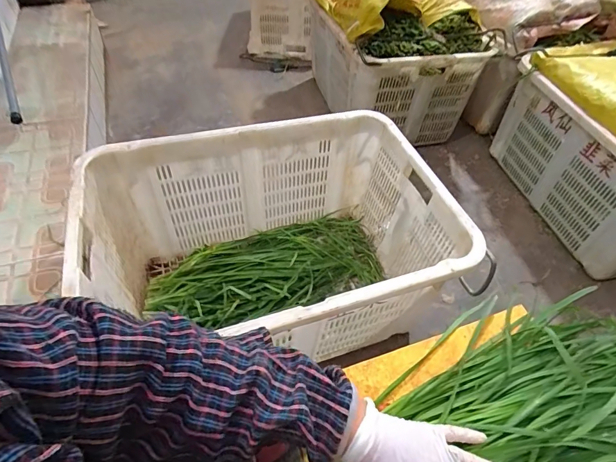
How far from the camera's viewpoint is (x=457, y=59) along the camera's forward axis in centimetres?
113.7

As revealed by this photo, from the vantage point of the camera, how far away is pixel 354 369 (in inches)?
18.44

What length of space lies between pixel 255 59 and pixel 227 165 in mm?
1243

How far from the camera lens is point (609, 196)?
0.958 meters

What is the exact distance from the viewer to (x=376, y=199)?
101.4cm

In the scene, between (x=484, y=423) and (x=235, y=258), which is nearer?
(x=484, y=423)

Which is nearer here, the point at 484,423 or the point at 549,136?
the point at 484,423

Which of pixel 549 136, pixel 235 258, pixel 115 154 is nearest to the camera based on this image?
pixel 115 154

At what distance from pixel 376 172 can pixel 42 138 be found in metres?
0.912

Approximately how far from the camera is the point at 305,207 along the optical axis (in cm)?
108.8

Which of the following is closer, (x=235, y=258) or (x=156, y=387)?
(x=156, y=387)

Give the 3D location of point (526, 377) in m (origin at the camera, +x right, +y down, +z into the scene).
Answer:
(0.262, 0.175, 0.441)

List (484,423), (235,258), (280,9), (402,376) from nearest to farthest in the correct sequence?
(484,423), (402,376), (235,258), (280,9)

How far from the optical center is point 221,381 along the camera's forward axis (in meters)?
0.319

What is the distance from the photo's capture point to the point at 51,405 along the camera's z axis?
22.7 cm

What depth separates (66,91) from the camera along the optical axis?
1.233 m

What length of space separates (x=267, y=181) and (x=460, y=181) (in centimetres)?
75.9

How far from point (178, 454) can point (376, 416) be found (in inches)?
6.95

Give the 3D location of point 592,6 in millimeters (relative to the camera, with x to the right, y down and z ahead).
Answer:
(978, -773, 1241)

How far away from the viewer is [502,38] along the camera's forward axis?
1.200m

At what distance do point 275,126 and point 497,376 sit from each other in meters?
0.665

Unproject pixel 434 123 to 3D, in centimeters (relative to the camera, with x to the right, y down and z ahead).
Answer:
(46.1, -39.3, 134.5)

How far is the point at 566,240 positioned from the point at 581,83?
18.11 inches
